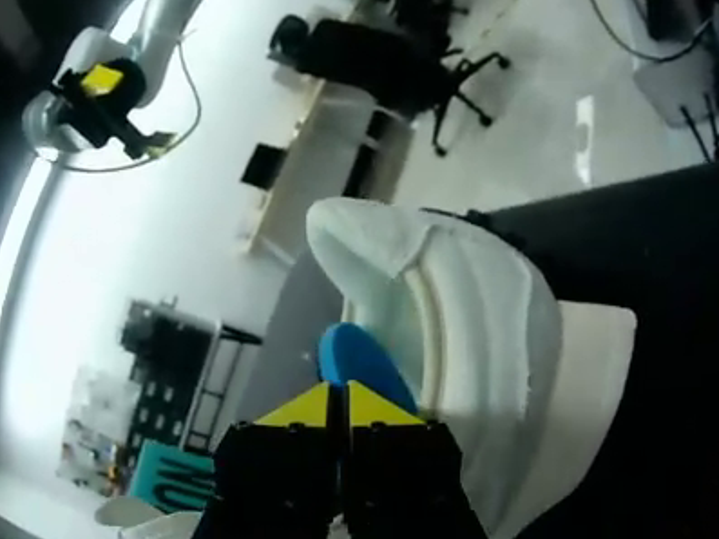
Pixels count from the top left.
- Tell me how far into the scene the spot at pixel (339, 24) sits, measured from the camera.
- 4.7 feet
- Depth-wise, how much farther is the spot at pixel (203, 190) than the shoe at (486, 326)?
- 8.8 feet
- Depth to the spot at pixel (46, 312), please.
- 7.7 feet
